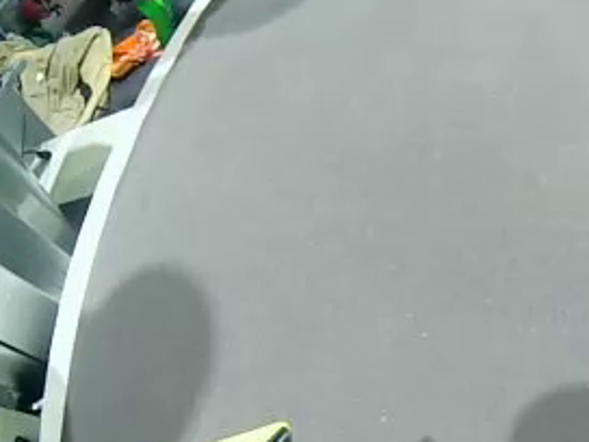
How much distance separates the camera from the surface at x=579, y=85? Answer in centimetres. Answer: Looks like 27.9 centimetres.
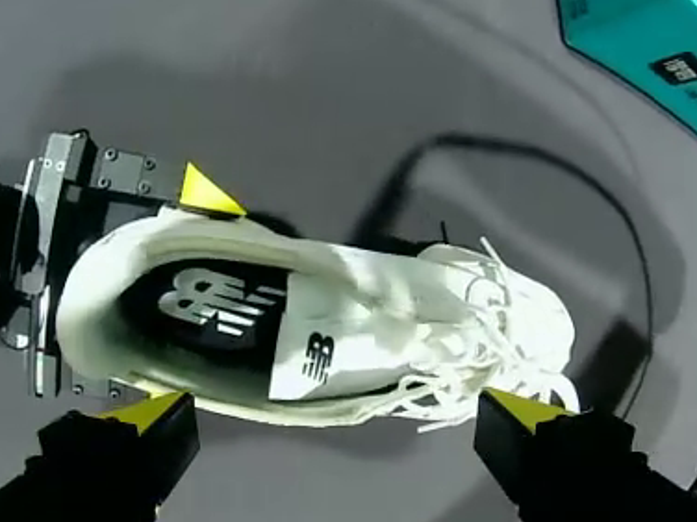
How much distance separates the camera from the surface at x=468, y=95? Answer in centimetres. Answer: Looks like 25.4 centimetres.
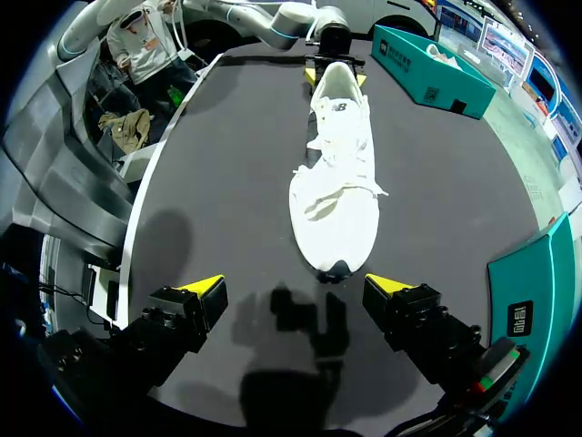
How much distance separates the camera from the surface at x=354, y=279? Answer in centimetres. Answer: Looks like 21.3 centimetres.
